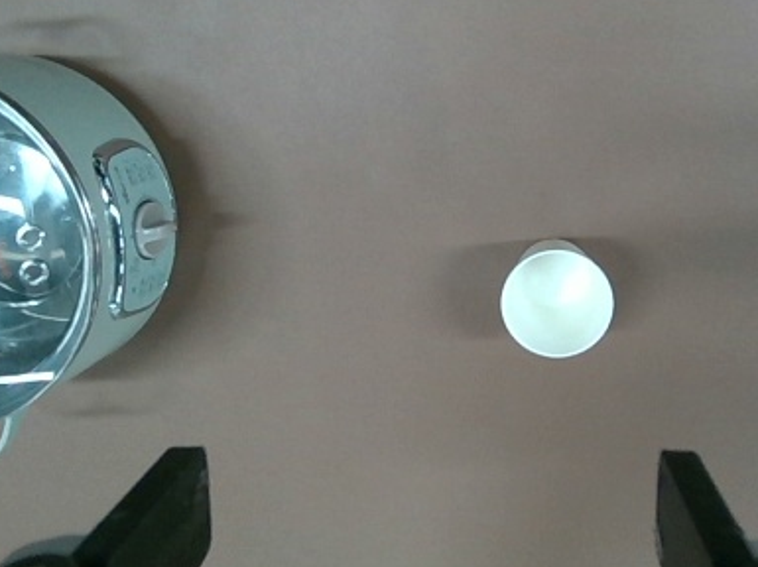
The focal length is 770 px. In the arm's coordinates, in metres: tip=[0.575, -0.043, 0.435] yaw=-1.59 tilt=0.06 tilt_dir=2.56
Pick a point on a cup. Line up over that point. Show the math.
Cup: at (556, 298)
Going straight down, the gripper lands at: (485, 206)
Error right in the image ≈ 0.050 m
Error up in the image ≈ -0.049 m
Image right, in the arm's axes = (cos(yaw), sin(yaw)) = (cos(-1.59), sin(-1.59)) = (-0.019, -1.000)
Image up, in the arm's axes = (-sin(yaw), cos(yaw)) = (1.000, -0.019)
Move = error right × image right + error up × image up = 0.050 × (-0.019, -1.000) + (-0.049) × (1.000, -0.019) = (-0.050, -0.049) m
New position = tip + move = (0.575, -0.043) + (-0.050, -0.049) = (0.525, -0.092) m
Distance to move = √((-0.050)² + (-0.049)²) = 0.070 m
Lined up before the move (within 0.02 m)? 0.070 ≥ 0.02, so no
